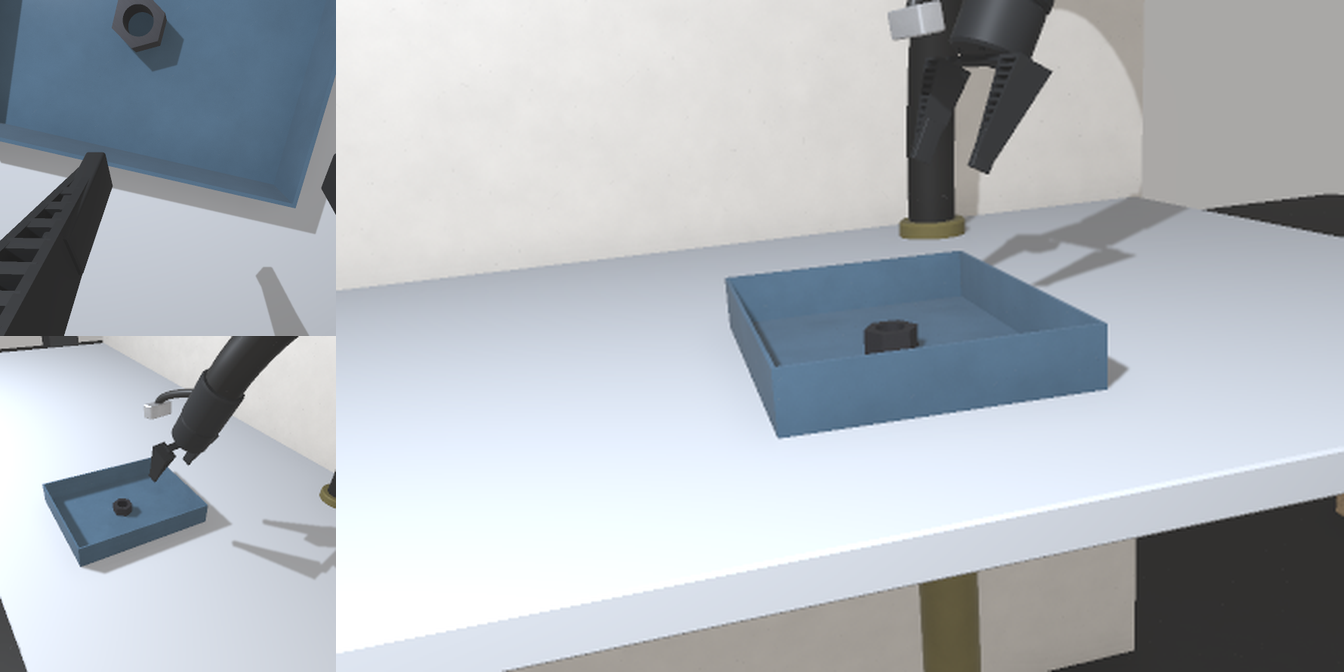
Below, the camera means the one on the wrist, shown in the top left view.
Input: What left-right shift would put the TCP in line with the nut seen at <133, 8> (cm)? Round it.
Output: Taken left-right from the claw, the nut seen at <133, 8> is located 6 cm to the left.
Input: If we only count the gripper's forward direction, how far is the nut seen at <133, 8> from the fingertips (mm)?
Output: The approach depth from the fingertips to the nut seen at <133, 8> is about 155 mm.
